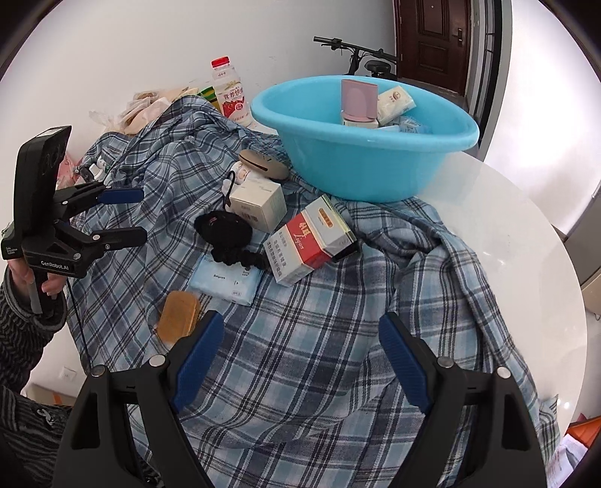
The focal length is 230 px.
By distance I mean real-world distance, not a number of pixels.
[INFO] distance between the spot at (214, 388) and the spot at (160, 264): 18.5 cm.
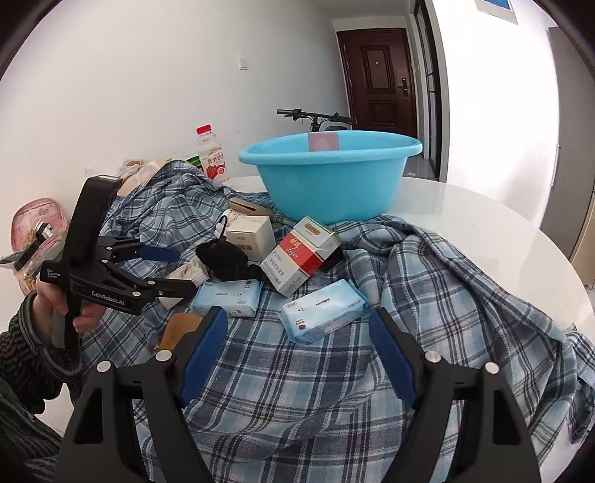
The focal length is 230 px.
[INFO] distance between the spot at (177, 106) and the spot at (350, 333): 112.1 cm.
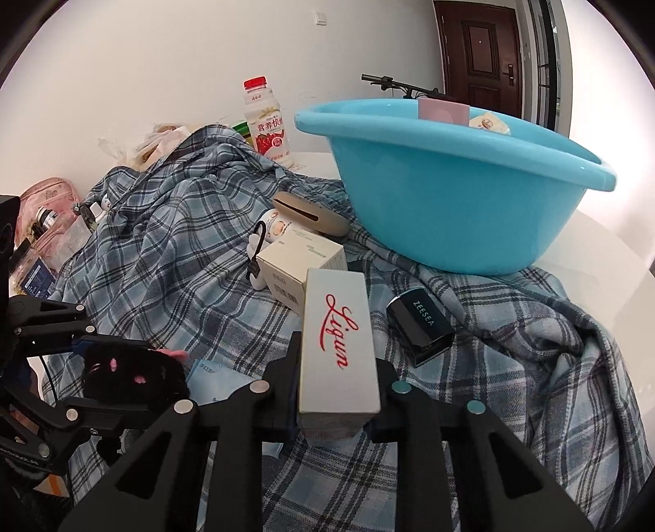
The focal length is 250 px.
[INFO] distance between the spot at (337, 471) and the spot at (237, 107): 100.0 cm.
